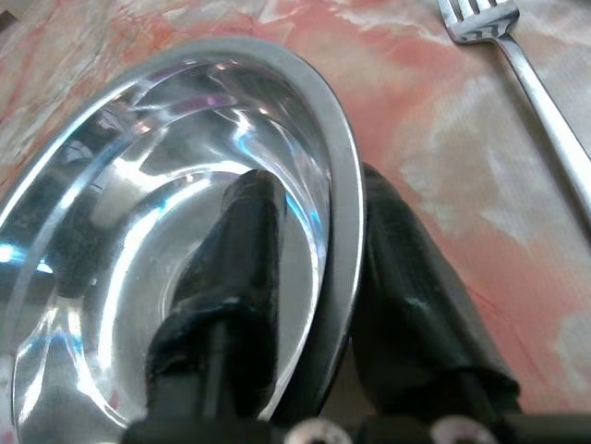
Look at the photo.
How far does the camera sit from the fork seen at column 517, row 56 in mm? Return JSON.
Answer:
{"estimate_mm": 123}
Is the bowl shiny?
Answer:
Yes, the bowl is shiny.
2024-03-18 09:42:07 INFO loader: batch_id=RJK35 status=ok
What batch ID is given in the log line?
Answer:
RJK35
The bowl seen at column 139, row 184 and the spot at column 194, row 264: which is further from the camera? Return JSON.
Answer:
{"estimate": "bowl seen at column 139, row 184"}
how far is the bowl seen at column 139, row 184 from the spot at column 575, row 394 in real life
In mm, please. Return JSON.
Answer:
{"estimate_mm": 162}
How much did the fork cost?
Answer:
The photo doesn't show what the fork cost, so I can't tell.
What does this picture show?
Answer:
A shiny metal bowl has its rim between two black gripper fingers, with a fork nearby on a red and whitish marbled surface.
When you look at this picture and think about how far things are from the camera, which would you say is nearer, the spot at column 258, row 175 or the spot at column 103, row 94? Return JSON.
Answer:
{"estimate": "spot at column 258, row 175"}
